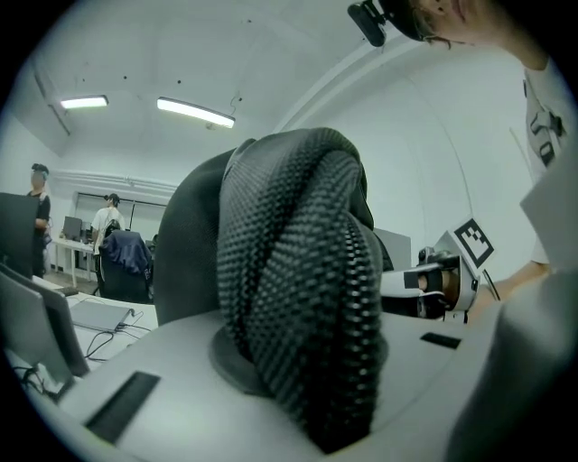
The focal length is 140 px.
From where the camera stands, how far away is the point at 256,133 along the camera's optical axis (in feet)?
7.382

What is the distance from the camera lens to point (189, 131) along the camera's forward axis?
186.8 cm

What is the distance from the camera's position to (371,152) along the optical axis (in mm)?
1044

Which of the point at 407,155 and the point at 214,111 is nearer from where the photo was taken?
the point at 407,155

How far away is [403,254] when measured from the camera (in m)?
0.518

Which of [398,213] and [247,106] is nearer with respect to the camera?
[398,213]

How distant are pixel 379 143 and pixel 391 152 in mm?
163

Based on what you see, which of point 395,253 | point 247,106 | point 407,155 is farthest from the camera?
point 247,106

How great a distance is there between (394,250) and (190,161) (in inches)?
129.89

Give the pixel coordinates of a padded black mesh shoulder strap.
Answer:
[298, 299]

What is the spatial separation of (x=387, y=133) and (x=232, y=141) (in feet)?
8.599

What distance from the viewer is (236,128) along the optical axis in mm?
2075

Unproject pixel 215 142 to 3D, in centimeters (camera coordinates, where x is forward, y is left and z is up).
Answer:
(223.7, 150.3, 174.5)

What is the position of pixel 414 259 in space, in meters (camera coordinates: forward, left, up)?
(0.706, -0.819, -0.199)

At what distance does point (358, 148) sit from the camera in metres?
1.176

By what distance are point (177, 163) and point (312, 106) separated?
2.584 metres

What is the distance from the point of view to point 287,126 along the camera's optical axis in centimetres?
171.1

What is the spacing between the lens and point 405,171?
80.4 centimetres
